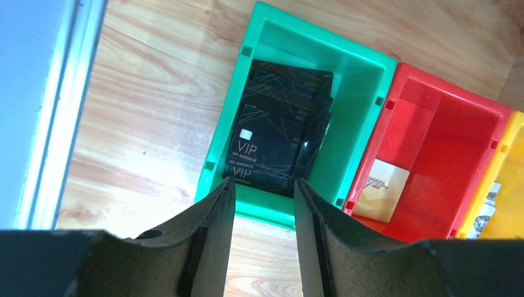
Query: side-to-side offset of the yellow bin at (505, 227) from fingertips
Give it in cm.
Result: right by 28 cm
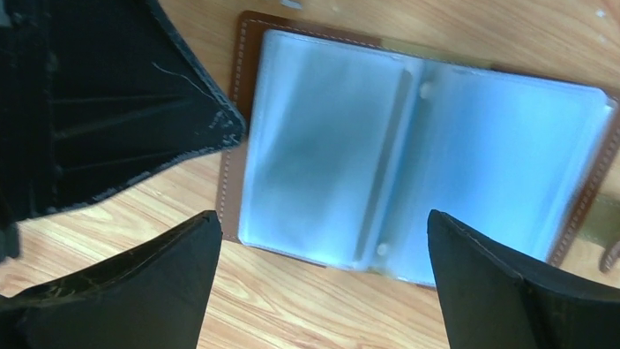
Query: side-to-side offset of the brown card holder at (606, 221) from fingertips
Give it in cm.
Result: right by 13 cm
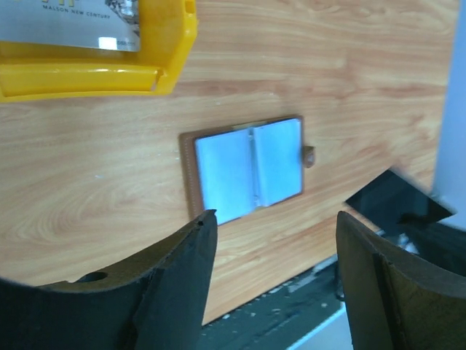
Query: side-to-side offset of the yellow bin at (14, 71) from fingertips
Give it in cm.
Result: left by 15 cm
